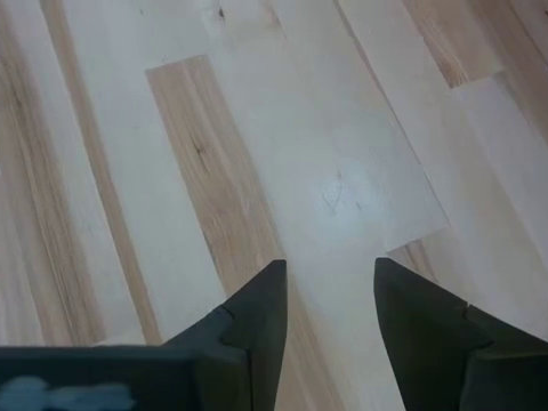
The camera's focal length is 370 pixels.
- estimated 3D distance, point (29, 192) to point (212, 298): 4.4 inches
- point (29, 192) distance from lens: 8.0 inches
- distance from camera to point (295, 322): 7.6 inches
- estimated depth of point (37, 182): 8.1 inches
